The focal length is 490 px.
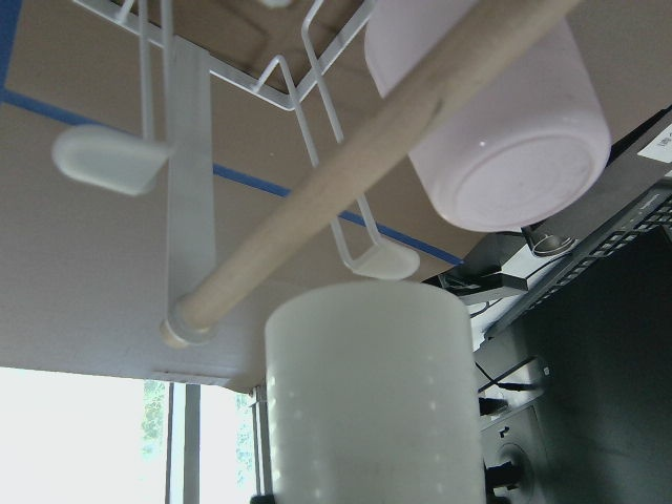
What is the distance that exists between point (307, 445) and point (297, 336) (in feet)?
0.089

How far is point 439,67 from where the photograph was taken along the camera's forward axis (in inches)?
3.89

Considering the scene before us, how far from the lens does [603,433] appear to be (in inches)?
18.04

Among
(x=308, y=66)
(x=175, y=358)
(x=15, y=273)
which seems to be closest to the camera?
(x=308, y=66)

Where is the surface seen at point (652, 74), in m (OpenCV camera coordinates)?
(0.218, -0.122, 0.335)

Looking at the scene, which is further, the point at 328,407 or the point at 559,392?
the point at 559,392

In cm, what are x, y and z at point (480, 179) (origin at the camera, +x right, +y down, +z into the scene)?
(4.4, -2.2, 14.9)

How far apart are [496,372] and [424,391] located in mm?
527

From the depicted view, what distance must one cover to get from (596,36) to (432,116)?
26.4cm

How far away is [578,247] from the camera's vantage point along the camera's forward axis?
0.717 metres

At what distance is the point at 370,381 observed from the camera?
0.118 meters

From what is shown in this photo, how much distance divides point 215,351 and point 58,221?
279 mm

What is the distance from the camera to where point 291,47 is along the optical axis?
277 mm

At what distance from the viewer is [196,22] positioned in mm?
257

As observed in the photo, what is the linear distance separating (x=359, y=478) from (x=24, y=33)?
27.0 centimetres

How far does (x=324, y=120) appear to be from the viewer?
1.066 ft

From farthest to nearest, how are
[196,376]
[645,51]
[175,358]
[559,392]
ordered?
[196,376] → [175,358] → [559,392] → [645,51]

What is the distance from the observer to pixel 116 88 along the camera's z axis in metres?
0.282

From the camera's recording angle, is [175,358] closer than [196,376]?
Yes

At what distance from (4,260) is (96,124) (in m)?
0.178

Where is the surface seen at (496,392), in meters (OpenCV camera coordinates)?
(0.197, 0.176, 0.601)

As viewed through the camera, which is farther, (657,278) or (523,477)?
(523,477)

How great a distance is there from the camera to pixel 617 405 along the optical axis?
0.448m
